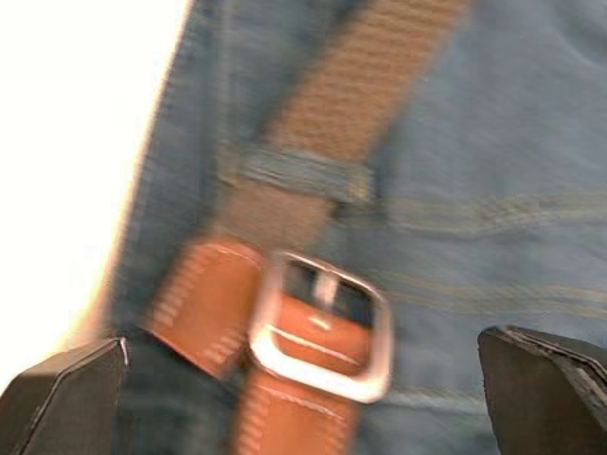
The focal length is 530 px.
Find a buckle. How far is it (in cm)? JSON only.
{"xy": [364, 388], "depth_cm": 15.1}
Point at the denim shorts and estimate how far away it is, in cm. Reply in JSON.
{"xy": [532, 194], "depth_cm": 21.0}
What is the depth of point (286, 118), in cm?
19.3
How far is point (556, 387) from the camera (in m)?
0.073
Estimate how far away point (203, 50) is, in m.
0.191
